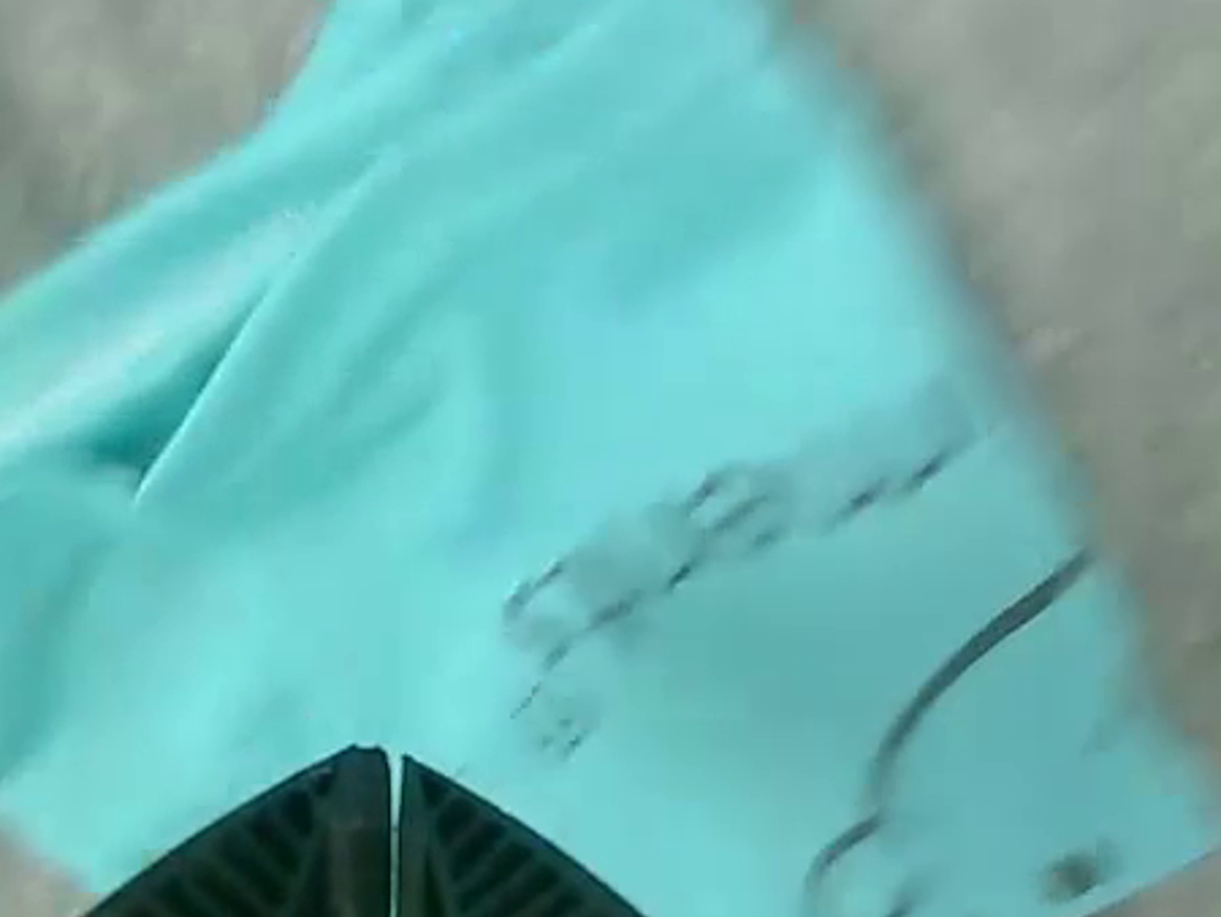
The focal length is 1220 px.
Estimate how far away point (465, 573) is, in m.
0.183
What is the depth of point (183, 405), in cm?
17.1
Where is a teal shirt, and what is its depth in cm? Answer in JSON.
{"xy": [473, 427], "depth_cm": 17.4}
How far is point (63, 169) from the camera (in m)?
0.162
